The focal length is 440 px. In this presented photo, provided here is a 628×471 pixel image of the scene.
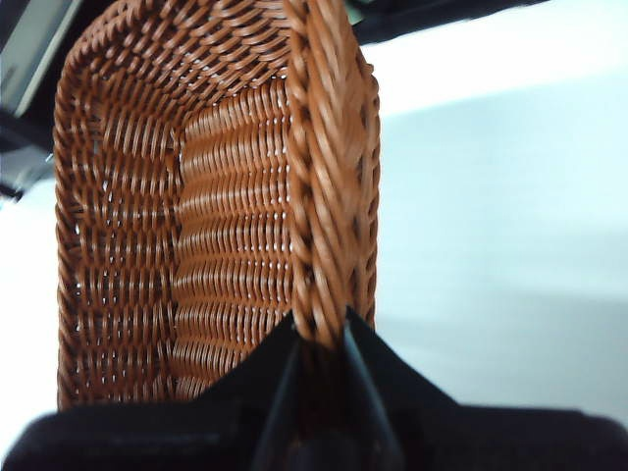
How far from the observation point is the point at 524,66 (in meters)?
0.336

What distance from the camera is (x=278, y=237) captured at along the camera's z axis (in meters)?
0.202

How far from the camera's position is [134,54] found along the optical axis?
8.57 inches

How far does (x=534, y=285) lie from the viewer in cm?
27.1

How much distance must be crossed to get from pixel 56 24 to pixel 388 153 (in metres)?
0.413

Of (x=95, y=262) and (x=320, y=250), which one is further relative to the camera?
(x=95, y=262)

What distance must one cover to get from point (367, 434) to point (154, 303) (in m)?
0.187

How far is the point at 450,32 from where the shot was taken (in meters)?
0.387

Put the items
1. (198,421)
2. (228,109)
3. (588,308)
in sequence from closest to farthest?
(198,421), (228,109), (588,308)

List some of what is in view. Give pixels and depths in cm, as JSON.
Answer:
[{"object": "basket", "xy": [197, 226], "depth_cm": 24.3}]

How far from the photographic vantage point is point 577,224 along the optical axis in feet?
0.894

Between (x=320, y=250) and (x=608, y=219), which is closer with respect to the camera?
(x=320, y=250)

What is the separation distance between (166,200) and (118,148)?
3.7 centimetres

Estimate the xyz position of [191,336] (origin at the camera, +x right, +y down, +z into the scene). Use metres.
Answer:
(-0.070, 0.055, 0.237)

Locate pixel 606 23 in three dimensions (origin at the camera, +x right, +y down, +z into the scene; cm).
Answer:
(20.3, -15.1, 31.4)

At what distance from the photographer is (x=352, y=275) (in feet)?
0.422

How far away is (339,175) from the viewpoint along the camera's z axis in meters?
0.114

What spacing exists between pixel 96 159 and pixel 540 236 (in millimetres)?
265
